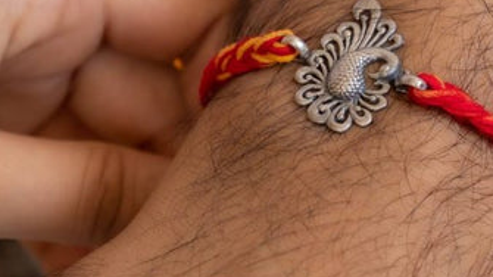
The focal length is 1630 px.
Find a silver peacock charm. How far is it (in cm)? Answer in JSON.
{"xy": [352, 69], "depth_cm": 30.6}
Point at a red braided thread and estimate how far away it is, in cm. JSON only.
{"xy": [423, 97], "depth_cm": 30.4}
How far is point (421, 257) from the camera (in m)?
0.296
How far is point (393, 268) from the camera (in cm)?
29.2
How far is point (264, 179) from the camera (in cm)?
30.4
